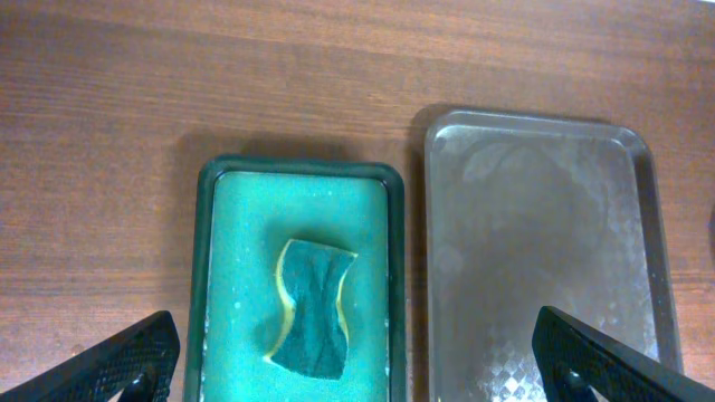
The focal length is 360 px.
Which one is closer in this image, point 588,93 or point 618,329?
point 618,329

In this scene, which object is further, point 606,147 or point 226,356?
point 606,147

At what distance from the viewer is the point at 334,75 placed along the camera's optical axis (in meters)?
0.41

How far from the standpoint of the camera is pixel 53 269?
0.32 meters

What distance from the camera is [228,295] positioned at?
0.34m

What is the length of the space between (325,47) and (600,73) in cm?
37.1

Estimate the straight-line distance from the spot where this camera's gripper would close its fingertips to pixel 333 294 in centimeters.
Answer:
24.5

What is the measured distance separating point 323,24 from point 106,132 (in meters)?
0.26

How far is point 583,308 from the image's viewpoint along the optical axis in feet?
1.35

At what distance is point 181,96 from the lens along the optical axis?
36.9cm

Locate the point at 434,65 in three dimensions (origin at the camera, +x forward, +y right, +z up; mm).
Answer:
(436, 90, 165)

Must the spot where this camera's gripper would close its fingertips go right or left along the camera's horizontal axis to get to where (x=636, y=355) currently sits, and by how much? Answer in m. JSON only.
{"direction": "right", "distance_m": 0.053}

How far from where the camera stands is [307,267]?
33.2 centimetres

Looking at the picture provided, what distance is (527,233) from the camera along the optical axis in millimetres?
415

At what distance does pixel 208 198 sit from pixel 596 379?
32.9 cm

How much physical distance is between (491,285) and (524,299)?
0.04 metres

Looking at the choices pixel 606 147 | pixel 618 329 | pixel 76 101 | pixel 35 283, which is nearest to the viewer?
pixel 35 283

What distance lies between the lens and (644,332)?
0.42 m

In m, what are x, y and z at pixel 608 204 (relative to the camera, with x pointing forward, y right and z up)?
(0.445, 0.308, -0.003)

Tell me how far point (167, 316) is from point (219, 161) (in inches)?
10.48

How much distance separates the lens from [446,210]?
401 millimetres

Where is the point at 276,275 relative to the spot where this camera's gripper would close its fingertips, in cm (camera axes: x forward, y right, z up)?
(24.0, -7.5, -3.4)

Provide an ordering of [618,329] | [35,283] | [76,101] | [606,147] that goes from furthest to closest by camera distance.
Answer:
[606,147], [618,329], [76,101], [35,283]

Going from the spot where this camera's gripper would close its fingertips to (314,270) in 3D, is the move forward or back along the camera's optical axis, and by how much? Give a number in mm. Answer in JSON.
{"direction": "forward", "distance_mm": 238}

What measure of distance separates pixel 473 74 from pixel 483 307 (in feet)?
0.91

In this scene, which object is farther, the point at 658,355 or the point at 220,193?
the point at 658,355

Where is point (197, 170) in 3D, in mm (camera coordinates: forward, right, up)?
(358, -160, 32)
